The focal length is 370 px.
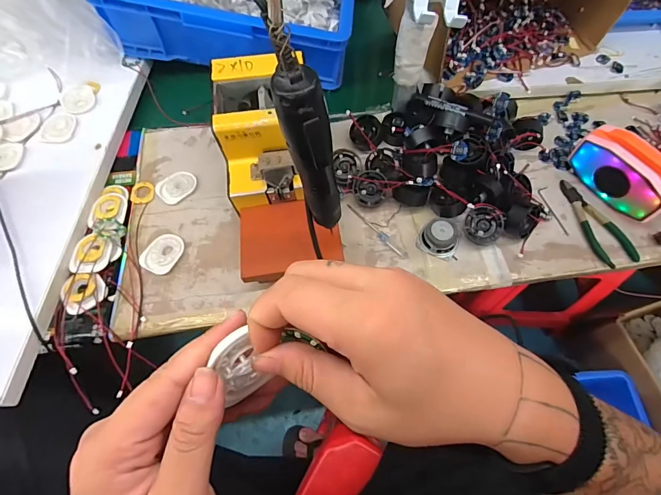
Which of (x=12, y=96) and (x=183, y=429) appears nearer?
(x=183, y=429)

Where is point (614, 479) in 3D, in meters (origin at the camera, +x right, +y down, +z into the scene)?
(0.149, 0.120, 0.190)

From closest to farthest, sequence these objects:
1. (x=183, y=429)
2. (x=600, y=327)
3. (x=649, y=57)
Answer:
(x=183, y=429), (x=649, y=57), (x=600, y=327)

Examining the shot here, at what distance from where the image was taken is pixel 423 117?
57.3 centimetres

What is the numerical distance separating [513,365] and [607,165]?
481mm

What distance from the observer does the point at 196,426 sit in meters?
0.195

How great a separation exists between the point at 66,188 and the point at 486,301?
3.242 feet

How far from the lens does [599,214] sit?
0.526 metres

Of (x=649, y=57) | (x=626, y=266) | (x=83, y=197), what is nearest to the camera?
(x=626, y=266)

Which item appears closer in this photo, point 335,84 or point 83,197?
point 83,197

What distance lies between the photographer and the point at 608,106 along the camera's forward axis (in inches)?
24.68

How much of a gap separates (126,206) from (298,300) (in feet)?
1.605

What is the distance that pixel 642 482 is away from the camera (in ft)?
0.646

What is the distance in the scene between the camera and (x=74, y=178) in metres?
0.569

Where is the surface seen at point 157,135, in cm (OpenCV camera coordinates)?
(-28.0, -18.6, 62.7)

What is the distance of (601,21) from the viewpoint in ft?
1.977

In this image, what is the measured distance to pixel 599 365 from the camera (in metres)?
0.939

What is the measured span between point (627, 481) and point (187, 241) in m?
0.527

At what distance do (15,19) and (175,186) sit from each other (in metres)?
0.361

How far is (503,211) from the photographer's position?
50.1cm

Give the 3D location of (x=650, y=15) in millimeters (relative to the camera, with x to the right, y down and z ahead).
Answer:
(637, -462, 654)

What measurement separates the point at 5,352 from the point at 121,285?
0.130 metres
